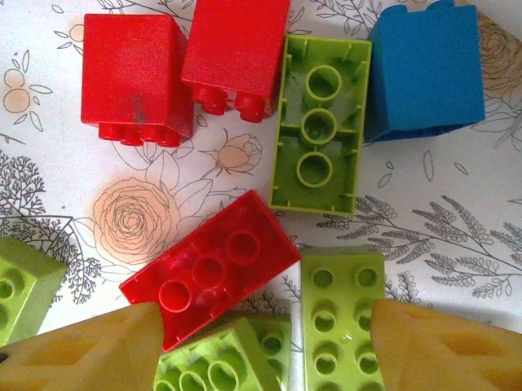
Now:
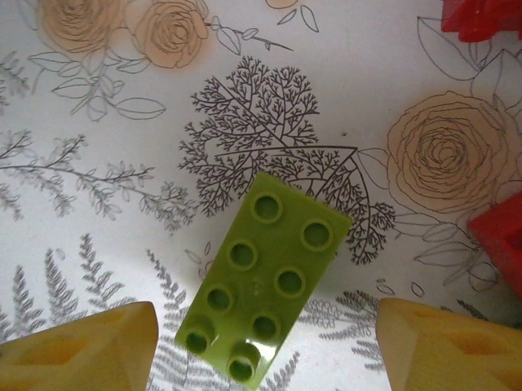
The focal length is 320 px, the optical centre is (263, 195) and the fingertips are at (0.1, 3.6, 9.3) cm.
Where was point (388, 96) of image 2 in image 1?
[92, 180]
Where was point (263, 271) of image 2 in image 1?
out of view
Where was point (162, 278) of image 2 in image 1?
out of view
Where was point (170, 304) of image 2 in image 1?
out of view
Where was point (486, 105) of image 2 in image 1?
[155, 188]
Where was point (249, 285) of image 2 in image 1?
out of view
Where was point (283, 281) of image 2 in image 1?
out of view
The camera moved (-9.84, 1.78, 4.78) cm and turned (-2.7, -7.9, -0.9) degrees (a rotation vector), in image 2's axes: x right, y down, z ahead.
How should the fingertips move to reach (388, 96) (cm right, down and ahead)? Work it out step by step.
In image 1: (92, 180)
Lens distortion: small
Corrected for the turn = (92, 180) rotated by (2.7, 7.9, 0.9) degrees = (145, 164)
Disparity in x = 145 - 388 = -243 px
Pixels from centre = 145 - 263 = -118 px
Depth = (focal length * move right - pixels from centre * move ahead) / disparity = (320 * (-9.84) - (-118) * 4.78) / (-243) = (-3148.8 - (-564.04)) / (-243) = -2584.76 / (-243) = 10.6 cm
Right of the camera = (x - centre x) * depth / focal length = (388 - 263) * 10.6 / 320 = 4.1 cm
Down from the camera = (y - centre y) * depth / focal length = (96 - 195) * 10.6 / 320 = -3.3 cm
From the fingertips = (right, down, depth) - fingertips = (4.1, -3.3, 10.6) - (0.1, 3.6, 9.3) = (4.0, -6.9, 1.3) cm
Would the fingertips close on that exact spot? no
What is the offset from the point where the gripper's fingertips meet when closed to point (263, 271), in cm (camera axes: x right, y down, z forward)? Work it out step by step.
In image 1: out of view, so can't triangulate
Depth by eye: about 9.7 cm
Right of the camera = (x - centre x) * depth / focal length = (263 - 263) * 9.7 / 320 = 0.0 cm
Down from the camera = (y - centre y) * depth / focal length = (271 - 195) * 9.7 / 320 = 2.3 cm
From the fingertips = (right, down, depth) - fingertips = (0.0, 2.3, 9.7) - (0.1, 3.6, 9.3) = (-0.1, -1.3, 0.4) cm
Would the fingertips close on that exact spot? maybe
